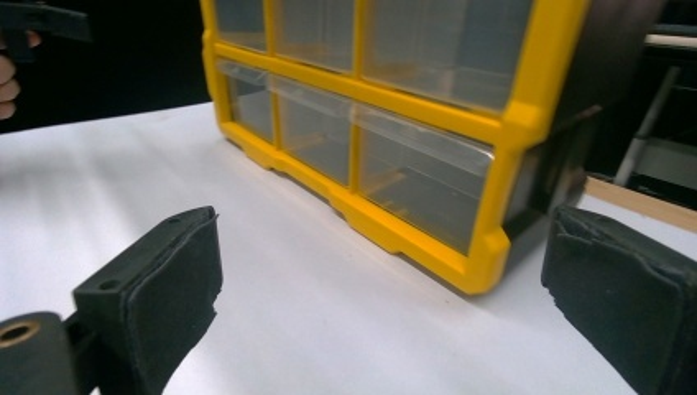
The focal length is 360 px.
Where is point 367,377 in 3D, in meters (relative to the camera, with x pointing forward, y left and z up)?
(0.191, -0.010, -0.097)

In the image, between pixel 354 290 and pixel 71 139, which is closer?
pixel 354 290

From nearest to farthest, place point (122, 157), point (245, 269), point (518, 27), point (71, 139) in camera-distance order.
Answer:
point (518, 27) < point (245, 269) < point (122, 157) < point (71, 139)

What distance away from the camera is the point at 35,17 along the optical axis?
0.33 meters

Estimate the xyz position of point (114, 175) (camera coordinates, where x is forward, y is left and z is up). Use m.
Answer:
(0.380, 0.250, 0.024)

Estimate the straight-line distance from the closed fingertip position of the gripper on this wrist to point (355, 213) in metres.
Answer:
0.18

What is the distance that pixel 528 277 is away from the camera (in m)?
0.26

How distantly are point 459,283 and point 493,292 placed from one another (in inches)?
1.22

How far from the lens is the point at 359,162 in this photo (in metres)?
0.29

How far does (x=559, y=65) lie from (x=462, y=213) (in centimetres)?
10.3

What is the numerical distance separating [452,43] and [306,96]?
0.469 feet

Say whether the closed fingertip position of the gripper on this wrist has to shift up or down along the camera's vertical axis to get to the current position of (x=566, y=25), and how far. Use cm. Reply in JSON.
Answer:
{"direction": "up", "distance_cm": 8.0}

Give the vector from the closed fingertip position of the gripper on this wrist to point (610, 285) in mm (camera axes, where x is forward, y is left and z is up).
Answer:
(-42, -43, -11)

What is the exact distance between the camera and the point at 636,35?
0.728 feet

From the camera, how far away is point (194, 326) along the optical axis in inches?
3.04

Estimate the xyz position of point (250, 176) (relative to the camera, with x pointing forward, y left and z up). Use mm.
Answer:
(387, 105, 22)

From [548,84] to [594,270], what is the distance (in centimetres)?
11.9

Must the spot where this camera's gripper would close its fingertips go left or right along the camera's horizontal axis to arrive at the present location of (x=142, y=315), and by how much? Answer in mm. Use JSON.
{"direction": "left", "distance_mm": 44}

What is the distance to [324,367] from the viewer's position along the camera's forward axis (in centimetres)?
19.6

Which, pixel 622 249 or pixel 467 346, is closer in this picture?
pixel 622 249

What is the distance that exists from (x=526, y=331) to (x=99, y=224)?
340mm

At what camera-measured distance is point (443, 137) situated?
212 mm

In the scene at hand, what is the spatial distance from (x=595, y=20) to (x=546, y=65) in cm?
3.6

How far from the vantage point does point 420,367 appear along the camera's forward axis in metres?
0.20

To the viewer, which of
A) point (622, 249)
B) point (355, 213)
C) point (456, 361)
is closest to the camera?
point (622, 249)

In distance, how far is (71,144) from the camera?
1.461 ft

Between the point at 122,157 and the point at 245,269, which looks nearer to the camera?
the point at 245,269
